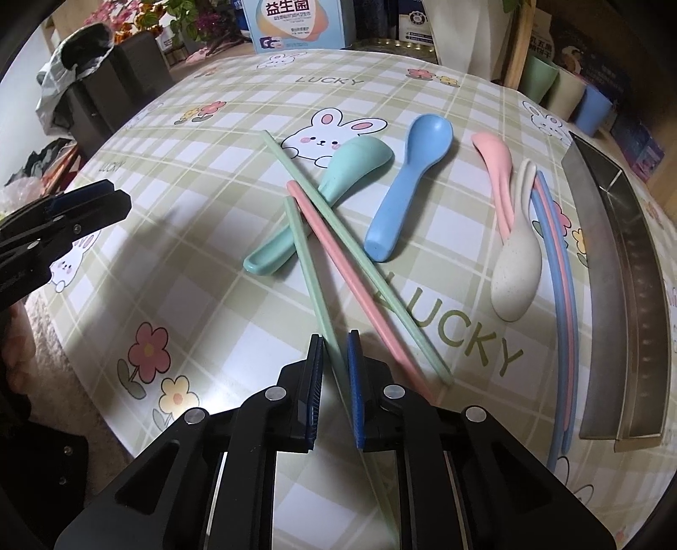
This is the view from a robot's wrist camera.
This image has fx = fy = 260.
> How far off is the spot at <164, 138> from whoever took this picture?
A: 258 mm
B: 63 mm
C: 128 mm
A
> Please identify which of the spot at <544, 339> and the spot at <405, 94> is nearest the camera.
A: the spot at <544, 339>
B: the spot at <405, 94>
A
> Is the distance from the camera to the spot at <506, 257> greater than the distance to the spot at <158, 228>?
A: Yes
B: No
B
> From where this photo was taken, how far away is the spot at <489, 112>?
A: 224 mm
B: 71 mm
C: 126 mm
A
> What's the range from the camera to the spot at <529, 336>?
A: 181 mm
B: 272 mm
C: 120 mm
C
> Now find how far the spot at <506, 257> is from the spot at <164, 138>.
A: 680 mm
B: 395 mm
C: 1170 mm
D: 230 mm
B
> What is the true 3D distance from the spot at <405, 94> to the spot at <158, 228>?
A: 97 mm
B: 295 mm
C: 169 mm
B
